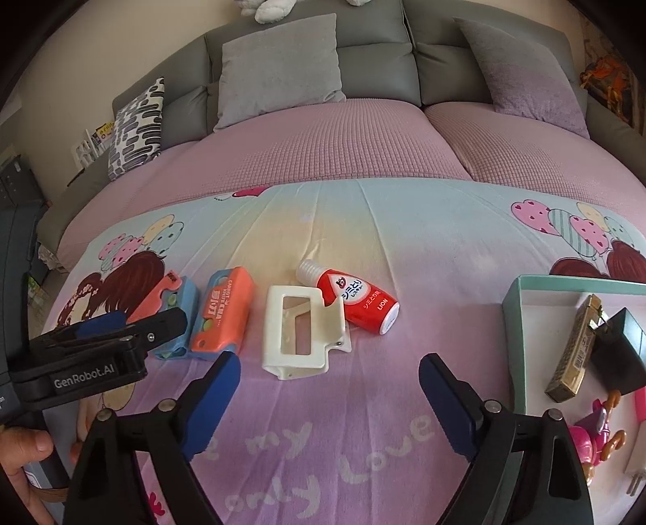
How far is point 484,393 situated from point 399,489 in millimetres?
70

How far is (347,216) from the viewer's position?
0.216 m

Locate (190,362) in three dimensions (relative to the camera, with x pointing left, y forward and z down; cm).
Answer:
(10.2, 15.9, 5.7)

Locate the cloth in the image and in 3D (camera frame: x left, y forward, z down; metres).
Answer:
(363, 424), at (-0.020, 0.118, 0.074)

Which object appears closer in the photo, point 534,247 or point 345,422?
point 345,422

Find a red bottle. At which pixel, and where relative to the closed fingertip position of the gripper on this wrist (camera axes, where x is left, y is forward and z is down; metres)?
[355, 301], offset (-0.016, 0.017, -0.027)

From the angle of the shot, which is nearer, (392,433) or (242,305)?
(392,433)

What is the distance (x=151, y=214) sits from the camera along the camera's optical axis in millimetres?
333

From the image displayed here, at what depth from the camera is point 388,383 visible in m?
0.128

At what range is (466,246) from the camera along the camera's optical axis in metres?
0.172

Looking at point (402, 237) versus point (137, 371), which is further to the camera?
point (402, 237)

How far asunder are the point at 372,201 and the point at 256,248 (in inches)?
4.59

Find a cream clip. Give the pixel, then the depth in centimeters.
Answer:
(301, 329), 13.7 centimeters

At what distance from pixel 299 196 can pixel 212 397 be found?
22.2 centimetres

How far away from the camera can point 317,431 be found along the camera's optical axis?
0.394ft

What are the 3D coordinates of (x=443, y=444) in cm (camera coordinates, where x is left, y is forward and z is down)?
(-6.1, 10.1, 8.3)

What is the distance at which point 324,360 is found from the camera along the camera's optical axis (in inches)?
4.97

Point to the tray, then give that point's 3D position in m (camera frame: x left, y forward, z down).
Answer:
(521, 323), at (-0.102, 0.101, 0.020)

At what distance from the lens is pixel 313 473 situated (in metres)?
0.105

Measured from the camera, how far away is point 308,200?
0.801 ft

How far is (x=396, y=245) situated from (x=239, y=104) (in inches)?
26.43
